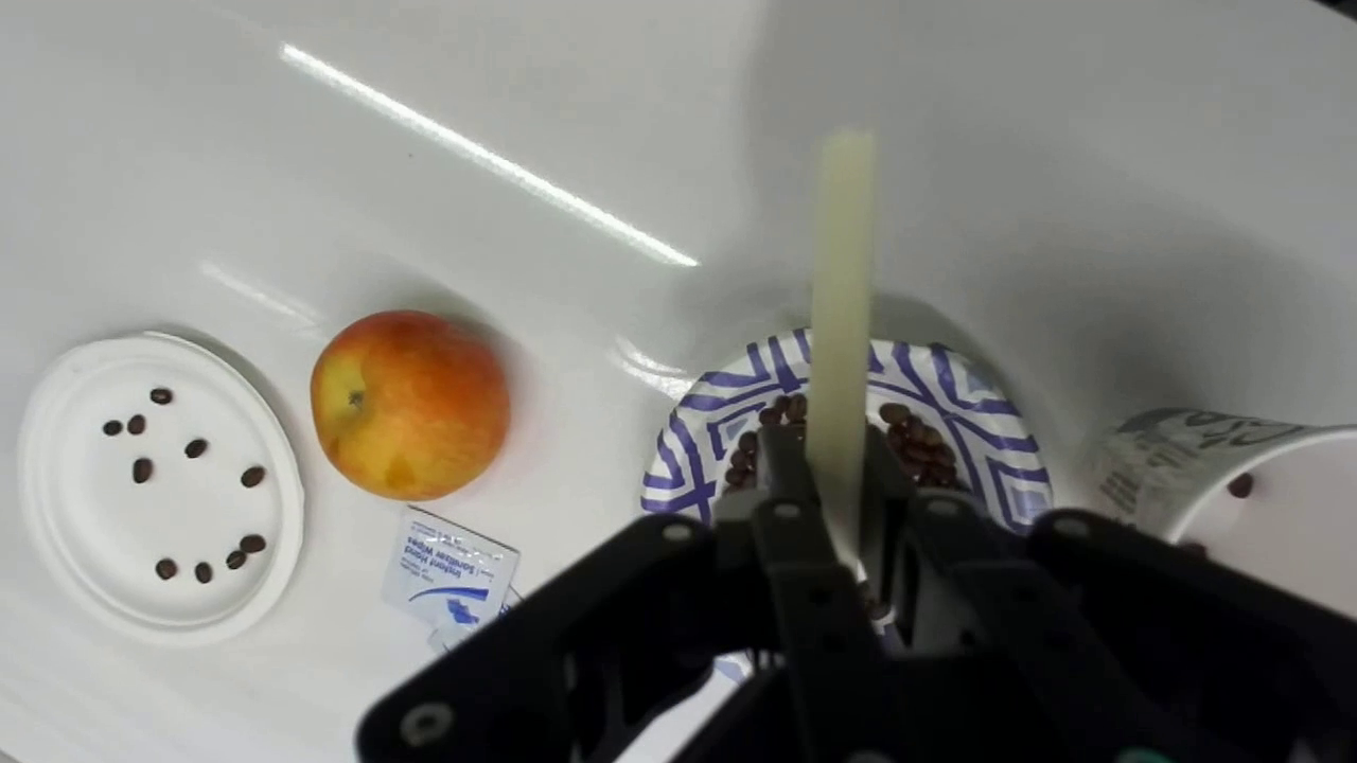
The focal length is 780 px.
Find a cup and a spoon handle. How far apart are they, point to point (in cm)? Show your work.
Cup: pixel (1150, 472), depth ≈ 23.4 cm
Spoon handle: pixel (844, 286), depth ≈ 15.6 cm
Gap across the image ≈ 11.8 cm
Depth gap = 23.4 - 15.6 = 7.8 cm
Total distance = √(gap across the image² + depth gap²) = √(11.8² + 7.8²) = 14.1 cm
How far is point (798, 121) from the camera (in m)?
0.307
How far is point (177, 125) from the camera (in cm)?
35.9
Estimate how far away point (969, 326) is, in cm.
30.6
